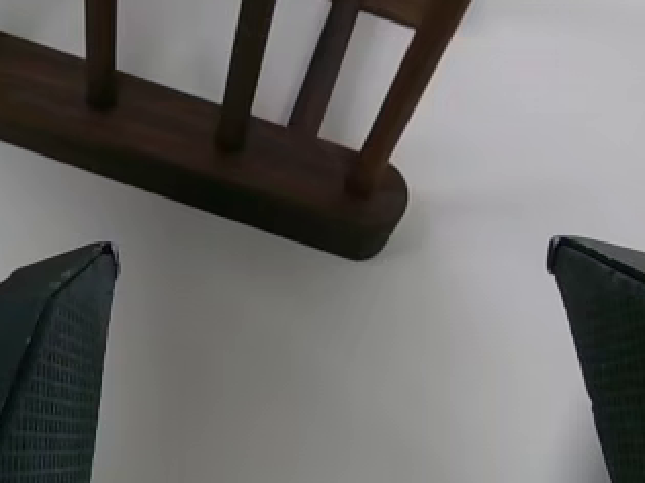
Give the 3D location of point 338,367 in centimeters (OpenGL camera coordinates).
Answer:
(0.4, -3.2, -21.0)

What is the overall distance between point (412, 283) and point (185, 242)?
0.208ft

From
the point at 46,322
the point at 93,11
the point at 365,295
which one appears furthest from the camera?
the point at 365,295

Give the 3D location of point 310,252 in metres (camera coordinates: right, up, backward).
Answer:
(-0.004, -0.003, -0.224)

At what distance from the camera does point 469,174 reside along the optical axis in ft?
0.819

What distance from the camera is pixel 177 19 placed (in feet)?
0.836

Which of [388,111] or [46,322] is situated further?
[388,111]

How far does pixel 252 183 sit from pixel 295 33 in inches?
2.93

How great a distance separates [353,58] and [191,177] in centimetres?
7.9

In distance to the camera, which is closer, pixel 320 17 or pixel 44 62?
pixel 44 62

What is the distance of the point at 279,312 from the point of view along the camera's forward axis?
0.702ft

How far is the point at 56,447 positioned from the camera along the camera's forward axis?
7.7cm

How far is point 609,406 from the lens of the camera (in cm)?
9.5

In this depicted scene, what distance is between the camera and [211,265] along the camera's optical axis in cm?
21.6

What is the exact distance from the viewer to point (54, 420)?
0.252 feet

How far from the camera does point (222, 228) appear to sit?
22.2cm

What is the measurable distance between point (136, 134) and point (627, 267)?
14.7cm

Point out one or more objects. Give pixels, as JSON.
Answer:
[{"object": "dish rack", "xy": [74, 17]}]
